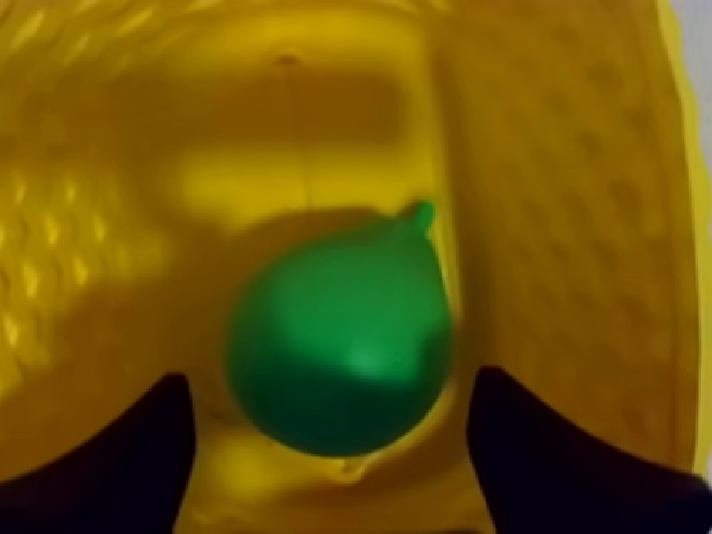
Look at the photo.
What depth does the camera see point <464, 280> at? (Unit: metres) Approximately 0.208 m.
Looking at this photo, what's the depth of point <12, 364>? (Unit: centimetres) Approximately 14.3 cm.
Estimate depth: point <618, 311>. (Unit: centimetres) Approximately 12.4 cm.
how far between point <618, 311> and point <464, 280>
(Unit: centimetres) Approximately 8.7 cm.
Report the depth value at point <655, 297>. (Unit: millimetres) Approximately 108 mm.
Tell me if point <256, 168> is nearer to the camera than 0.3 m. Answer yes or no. Yes.
